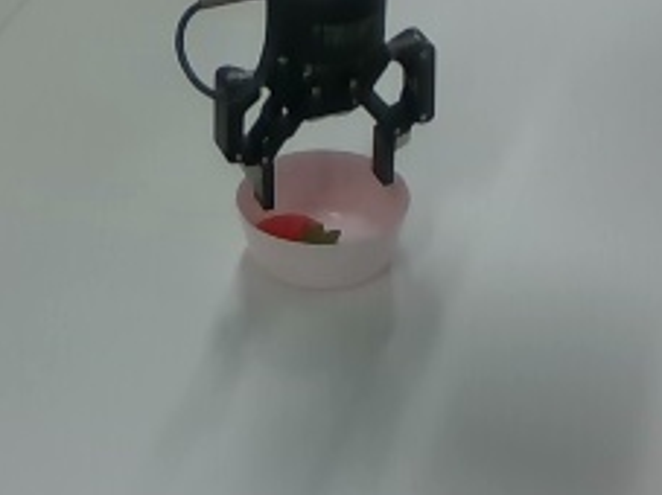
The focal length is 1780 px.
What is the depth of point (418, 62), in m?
1.133
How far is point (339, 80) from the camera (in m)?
1.126
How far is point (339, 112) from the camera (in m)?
1.141
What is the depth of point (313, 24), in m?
1.073
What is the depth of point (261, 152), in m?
1.141
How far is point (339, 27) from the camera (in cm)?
107.3
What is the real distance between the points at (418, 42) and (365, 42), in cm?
6.2
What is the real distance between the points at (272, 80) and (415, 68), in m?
0.096
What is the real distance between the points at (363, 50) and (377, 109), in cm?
6.3
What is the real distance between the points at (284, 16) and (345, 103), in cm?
8.6
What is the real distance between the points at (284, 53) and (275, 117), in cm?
5.3
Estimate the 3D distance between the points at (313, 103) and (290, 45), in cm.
4.8
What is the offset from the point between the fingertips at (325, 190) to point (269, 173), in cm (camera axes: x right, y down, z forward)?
-4.0, -1.0, -3.3
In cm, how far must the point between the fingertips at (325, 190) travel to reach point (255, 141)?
7.0
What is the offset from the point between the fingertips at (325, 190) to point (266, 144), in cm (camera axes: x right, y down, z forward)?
-4.4, -2.8, -4.9
